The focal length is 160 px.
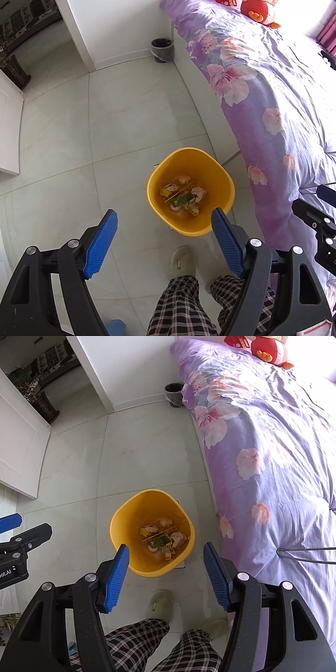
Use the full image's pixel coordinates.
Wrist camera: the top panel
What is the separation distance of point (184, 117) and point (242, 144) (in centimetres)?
52.2

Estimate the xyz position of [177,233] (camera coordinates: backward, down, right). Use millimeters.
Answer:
(-733, 320, 45)

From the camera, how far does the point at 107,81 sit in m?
0.963

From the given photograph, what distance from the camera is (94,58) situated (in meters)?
0.890

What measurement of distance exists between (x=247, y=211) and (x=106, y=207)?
0.680 meters

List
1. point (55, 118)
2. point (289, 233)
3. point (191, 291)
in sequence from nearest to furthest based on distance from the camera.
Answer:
point (289, 233) → point (191, 291) → point (55, 118)

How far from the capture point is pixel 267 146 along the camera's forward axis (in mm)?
364

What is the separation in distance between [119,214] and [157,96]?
2.415 feet

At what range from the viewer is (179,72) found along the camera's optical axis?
98.9cm

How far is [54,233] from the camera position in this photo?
0.701m

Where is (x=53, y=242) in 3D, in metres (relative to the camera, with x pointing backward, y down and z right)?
(-0.687, 0.440, -0.677)

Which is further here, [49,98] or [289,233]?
[49,98]

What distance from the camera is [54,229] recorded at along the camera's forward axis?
0.707m

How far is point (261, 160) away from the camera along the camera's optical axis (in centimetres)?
38.2

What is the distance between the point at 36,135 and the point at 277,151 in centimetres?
136.9

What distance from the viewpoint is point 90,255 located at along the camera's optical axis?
2.84 inches

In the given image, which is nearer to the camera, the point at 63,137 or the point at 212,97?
the point at 212,97
